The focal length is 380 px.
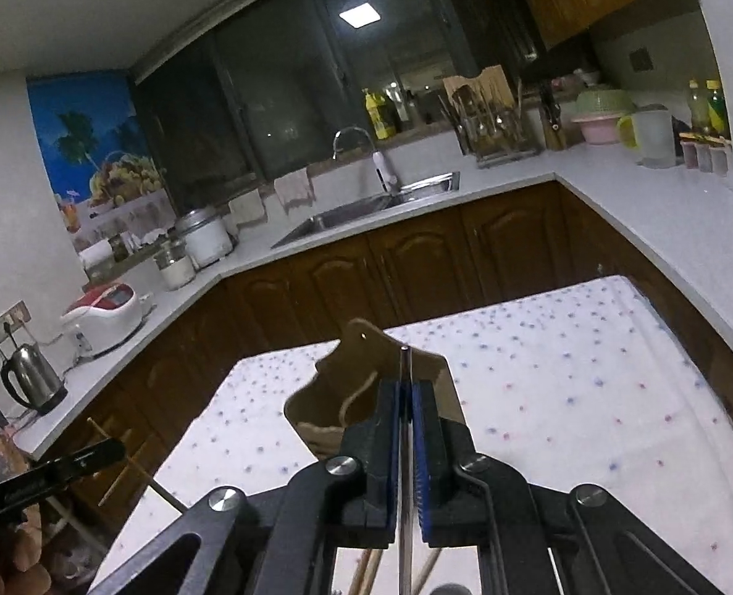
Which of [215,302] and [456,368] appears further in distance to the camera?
[215,302]

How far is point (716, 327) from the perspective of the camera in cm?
29.8

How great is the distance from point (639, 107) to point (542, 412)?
151.4 centimetres

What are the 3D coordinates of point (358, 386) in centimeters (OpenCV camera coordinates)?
(-0.8, 8.5, 36.1)

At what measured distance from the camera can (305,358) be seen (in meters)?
0.704

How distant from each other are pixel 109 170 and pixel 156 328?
1.254 m

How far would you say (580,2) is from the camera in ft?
2.587

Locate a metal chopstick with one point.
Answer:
(406, 516)

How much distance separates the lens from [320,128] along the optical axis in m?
1.898

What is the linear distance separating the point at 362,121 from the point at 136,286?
1429mm

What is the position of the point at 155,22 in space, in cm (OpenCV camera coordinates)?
(-126.2, -155.1, 150.1)

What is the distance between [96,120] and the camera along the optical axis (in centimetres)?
165.2

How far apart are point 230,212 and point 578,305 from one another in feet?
6.371

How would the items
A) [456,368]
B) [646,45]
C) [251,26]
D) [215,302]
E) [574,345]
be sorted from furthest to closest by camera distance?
[251,26], [215,302], [646,45], [456,368], [574,345]

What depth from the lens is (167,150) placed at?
215.5cm

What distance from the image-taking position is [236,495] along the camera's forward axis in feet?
0.221

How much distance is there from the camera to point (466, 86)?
4.404 feet

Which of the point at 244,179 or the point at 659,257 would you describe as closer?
the point at 659,257
